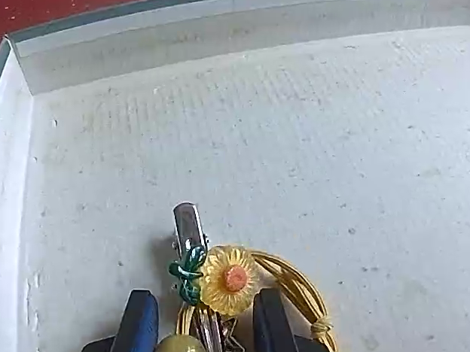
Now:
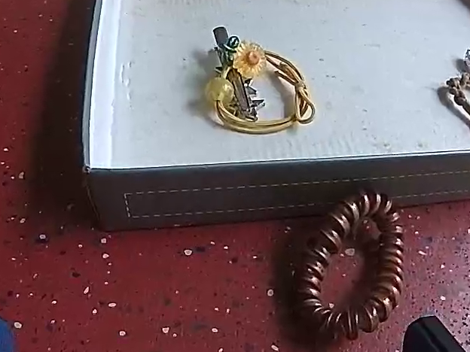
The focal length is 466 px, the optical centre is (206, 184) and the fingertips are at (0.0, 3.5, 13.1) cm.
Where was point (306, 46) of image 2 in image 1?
[325, 200]
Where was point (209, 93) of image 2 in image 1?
out of view
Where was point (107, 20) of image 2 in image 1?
out of view
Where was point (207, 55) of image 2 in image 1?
[160, 248]
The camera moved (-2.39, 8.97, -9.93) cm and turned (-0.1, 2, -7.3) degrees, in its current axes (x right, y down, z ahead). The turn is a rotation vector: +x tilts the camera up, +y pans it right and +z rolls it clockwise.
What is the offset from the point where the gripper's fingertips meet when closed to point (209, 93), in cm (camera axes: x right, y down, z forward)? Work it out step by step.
Same point in image 1: out of view, so can't triangulate
Depth: about 21.5 cm
Right of the camera = (x - centre x) * depth / focal length = (209 - 206) * 21.5 / 466 = 0.1 cm
Down from the camera = (y - centre y) * depth / focal length = (93 - 184) * 21.5 / 466 = -4.2 cm
Offset = (right, down, depth) - fingertips = (0.1, -4.2, 21.5) - (0.0, 3.5, 13.1) = (0.1, -7.7, 8.4) cm
Would the fingertips close on that exact spot? no
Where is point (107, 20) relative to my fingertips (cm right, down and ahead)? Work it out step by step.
Same point in image 1: out of view, so can't triangulate
Depth: about 24.7 cm
Right of the camera: about -5.6 cm
Down from the camera: about -9.2 cm
Offset = (right, down, depth) - fingertips = (-5.6, -9.2, 24.7) - (0.0, 3.5, 13.1) = (-5.6, -12.7, 11.6) cm
Would the fingertips close on that exact spot? no
